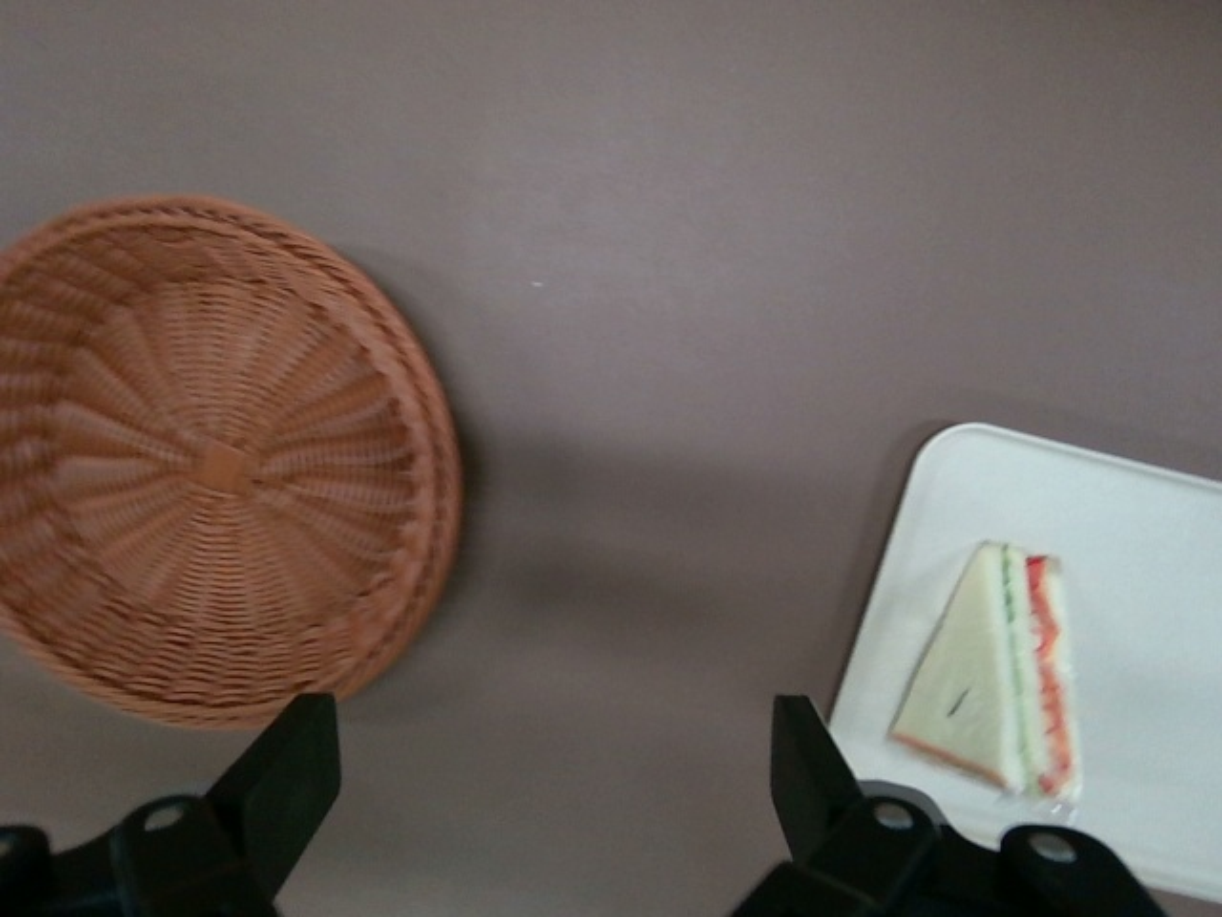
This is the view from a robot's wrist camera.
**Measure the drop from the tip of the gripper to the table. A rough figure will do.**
29 centimeters

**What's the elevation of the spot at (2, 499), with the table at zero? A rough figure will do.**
3 centimeters

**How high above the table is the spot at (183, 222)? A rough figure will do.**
5 centimeters

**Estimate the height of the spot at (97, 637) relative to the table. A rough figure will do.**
4 centimeters

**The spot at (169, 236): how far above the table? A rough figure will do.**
4 centimeters

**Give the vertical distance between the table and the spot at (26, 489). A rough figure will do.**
2 centimeters

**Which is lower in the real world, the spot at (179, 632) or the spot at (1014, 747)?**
The spot at (179, 632)

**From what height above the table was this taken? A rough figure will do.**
44 centimeters

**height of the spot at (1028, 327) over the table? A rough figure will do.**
0 centimeters

